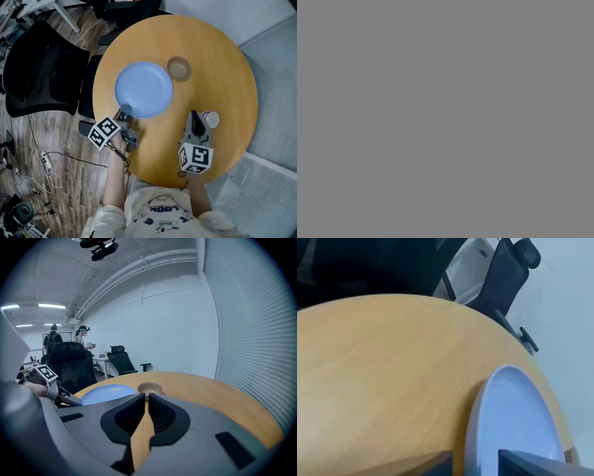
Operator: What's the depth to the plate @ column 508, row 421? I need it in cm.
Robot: 16.7 cm
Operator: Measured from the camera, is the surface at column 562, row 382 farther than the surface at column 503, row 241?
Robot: yes
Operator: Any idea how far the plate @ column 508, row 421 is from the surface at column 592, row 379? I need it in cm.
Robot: 124.0 cm
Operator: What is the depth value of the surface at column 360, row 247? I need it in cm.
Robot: 33.1 cm
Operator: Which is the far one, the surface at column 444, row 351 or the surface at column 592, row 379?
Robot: the surface at column 592, row 379
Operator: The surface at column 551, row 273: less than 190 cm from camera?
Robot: yes
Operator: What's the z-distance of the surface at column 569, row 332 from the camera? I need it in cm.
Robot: 101.8 cm
